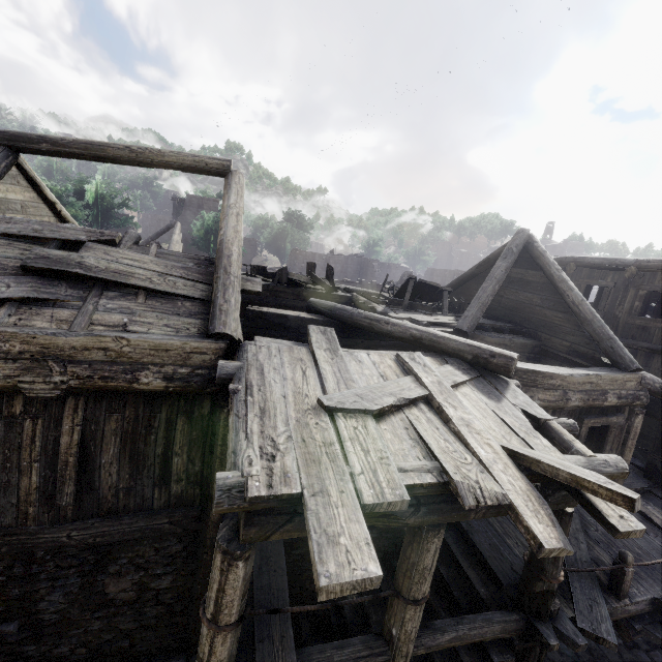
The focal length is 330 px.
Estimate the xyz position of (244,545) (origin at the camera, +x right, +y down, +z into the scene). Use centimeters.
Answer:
(-86, 214, 330)

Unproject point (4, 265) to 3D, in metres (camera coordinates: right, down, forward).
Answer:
(-4.86, -0.98, 4.93)

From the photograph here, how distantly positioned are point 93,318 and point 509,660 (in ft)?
25.4

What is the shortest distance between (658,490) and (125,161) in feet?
52.2

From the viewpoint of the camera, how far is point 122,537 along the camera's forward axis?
203 inches

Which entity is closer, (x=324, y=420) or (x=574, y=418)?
(x=324, y=420)

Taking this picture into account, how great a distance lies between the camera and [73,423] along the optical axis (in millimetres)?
4625

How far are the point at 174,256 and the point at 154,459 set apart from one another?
3.58m

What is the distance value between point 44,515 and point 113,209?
131 ft

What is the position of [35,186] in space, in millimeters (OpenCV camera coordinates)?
(-7165, -3501, 8031)

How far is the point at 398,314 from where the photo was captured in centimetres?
955

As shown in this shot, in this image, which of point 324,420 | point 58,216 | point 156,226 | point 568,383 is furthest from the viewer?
point 156,226

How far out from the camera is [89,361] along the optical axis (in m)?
4.51

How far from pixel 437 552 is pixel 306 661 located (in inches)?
79.5

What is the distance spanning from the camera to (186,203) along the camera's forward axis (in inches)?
1736

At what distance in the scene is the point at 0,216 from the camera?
5.41 meters

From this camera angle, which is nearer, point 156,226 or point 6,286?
point 6,286

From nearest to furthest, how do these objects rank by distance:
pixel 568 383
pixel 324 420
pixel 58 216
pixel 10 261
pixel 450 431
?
pixel 324 420, pixel 450 431, pixel 10 261, pixel 568 383, pixel 58 216

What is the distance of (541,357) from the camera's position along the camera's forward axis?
9984 millimetres

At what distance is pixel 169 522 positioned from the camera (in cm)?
537

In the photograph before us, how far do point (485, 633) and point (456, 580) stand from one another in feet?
3.95

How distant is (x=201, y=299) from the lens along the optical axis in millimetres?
5574

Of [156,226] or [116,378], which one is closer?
[116,378]
